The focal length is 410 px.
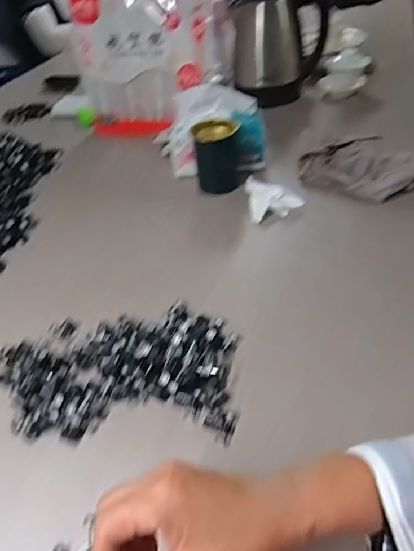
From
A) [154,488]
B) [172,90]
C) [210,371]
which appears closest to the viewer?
[154,488]

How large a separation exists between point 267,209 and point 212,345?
10.56 inches

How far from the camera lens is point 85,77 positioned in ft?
2.970

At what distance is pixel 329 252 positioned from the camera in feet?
2.111

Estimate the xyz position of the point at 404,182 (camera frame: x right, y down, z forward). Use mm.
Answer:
(299, -139, 639)

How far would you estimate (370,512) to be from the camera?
260 millimetres

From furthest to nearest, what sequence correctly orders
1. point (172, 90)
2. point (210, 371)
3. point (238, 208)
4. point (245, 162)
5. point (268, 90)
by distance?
1. point (268, 90)
2. point (172, 90)
3. point (245, 162)
4. point (238, 208)
5. point (210, 371)

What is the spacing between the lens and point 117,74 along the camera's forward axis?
2.847 feet

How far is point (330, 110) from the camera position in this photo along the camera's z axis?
0.910 m

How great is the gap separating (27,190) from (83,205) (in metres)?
0.135

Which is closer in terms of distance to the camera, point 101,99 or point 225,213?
point 225,213

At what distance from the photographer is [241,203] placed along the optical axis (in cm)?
65.1

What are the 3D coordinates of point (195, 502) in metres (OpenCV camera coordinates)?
(-0.007, 0.136, 0.240)

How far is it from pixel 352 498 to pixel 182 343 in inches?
9.38

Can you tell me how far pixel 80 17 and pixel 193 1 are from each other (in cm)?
21.6

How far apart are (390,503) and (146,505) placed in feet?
0.504

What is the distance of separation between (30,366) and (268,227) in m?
0.386

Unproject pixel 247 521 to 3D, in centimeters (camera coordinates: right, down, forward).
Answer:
(2.4, 14.7, 24.1)

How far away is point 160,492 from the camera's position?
24.0 cm

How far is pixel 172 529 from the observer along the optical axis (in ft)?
0.763

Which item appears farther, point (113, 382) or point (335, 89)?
point (335, 89)

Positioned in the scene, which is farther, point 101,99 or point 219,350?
point 101,99

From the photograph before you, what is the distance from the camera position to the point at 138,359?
16.62 inches
